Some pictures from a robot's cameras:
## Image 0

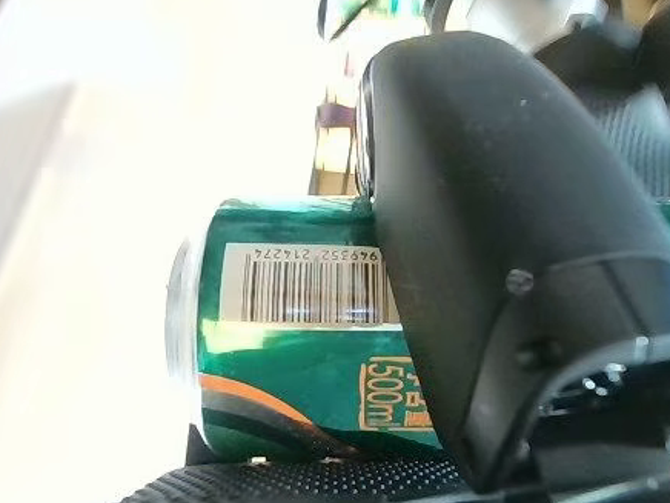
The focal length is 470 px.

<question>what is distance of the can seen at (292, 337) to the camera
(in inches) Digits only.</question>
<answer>2.7</answer>
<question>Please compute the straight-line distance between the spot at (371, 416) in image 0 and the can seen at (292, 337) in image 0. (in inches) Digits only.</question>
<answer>0.7</answer>
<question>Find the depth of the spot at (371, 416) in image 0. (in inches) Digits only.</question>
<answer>2.7</answer>
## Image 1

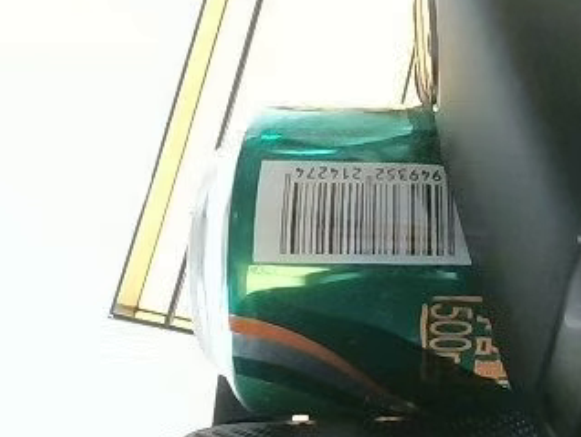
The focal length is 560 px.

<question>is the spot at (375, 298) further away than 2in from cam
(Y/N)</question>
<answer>Y.</answer>
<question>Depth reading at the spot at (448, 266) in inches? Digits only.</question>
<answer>2.7</answer>
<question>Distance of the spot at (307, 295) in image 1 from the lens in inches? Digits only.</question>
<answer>2.9</answer>
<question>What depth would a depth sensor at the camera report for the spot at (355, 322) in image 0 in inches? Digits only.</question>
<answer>2.6</answer>
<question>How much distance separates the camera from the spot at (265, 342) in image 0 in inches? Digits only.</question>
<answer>2.7</answer>
